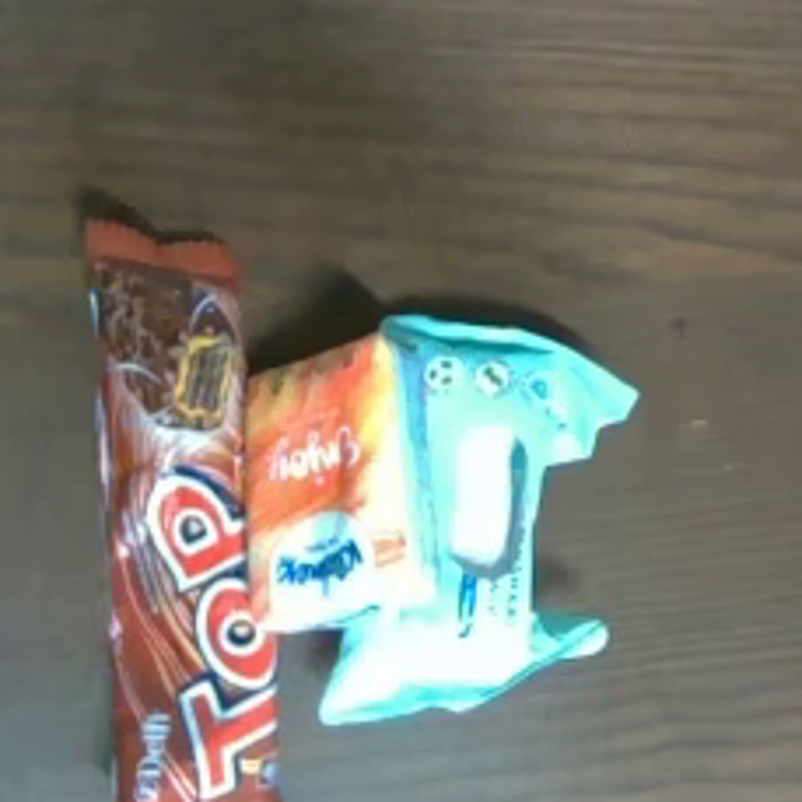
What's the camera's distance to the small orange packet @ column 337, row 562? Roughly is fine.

0.30m

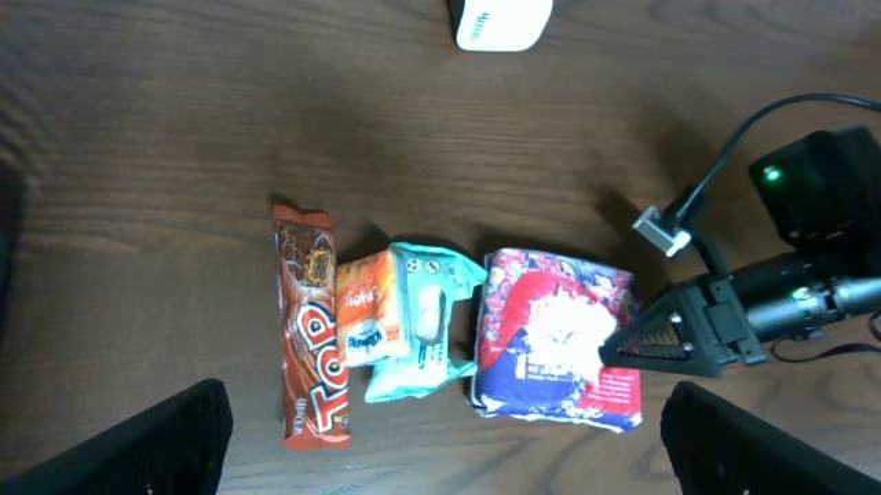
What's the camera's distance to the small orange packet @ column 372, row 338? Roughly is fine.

0.30m

